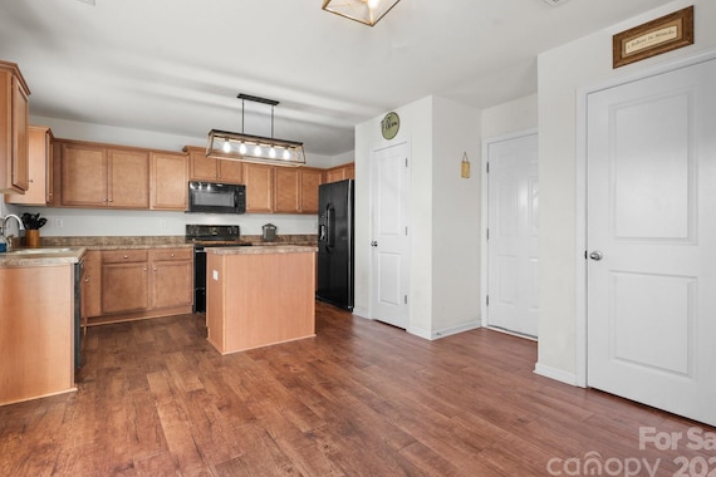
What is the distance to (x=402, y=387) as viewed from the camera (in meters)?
2.59

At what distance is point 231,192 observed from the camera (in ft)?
17.9

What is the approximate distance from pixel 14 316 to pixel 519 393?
3393mm

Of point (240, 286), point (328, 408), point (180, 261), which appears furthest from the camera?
point (180, 261)

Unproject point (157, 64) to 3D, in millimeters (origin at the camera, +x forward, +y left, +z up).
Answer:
(3028, 1666, 1451)

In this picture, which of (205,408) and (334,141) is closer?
(205,408)

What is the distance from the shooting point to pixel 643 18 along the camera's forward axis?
7.35 ft

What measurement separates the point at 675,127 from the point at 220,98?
3.84 m

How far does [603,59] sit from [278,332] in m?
3.49

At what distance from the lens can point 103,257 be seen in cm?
430

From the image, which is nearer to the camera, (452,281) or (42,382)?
(42,382)

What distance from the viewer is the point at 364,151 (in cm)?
465

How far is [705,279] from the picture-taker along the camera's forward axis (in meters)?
2.03

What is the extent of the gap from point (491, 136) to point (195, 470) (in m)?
3.92

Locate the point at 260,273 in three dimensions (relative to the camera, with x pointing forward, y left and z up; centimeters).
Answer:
(346, 92, -33)

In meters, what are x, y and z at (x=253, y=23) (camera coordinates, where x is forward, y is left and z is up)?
(2.41, 0.70, 1.44)

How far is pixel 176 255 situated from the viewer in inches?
187

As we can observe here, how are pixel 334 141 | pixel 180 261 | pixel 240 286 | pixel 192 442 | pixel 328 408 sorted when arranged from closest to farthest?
pixel 192 442
pixel 328 408
pixel 240 286
pixel 180 261
pixel 334 141

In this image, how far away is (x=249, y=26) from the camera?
2.46 meters

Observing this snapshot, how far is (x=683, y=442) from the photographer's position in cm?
191

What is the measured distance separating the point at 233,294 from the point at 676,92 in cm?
357

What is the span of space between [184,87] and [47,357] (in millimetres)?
2515

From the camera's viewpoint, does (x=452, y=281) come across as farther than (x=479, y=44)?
Yes
